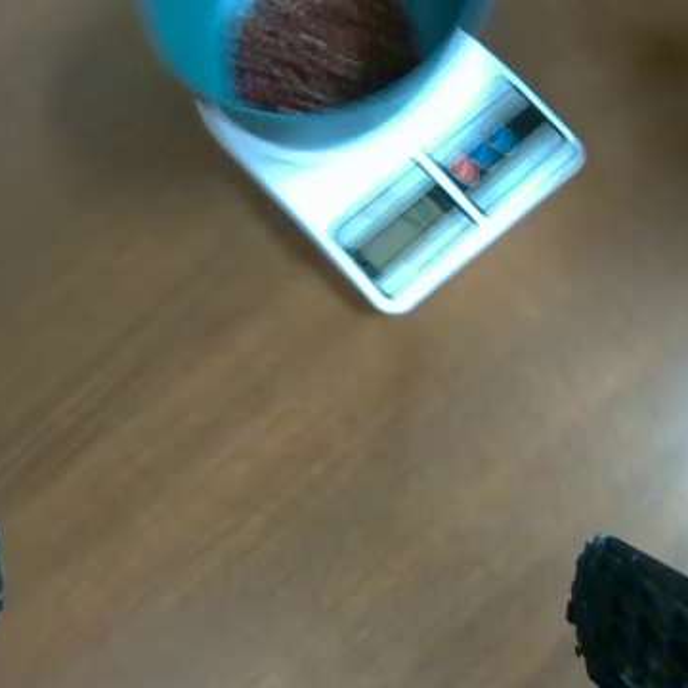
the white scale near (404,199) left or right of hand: right
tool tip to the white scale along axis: 28.7 cm
